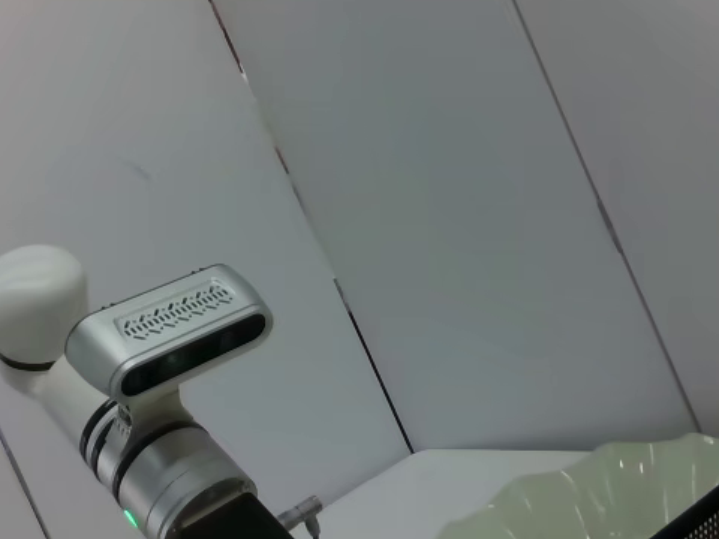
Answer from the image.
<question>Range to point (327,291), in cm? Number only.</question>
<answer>107.6</answer>
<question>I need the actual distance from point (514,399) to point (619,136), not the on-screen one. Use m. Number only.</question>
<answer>0.311</answer>
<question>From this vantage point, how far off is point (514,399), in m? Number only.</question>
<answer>0.914</answer>
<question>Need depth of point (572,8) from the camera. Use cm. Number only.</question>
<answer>70.6</answer>
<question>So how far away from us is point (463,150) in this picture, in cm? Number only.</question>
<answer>85.0</answer>
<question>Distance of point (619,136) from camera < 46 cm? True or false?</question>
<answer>false</answer>
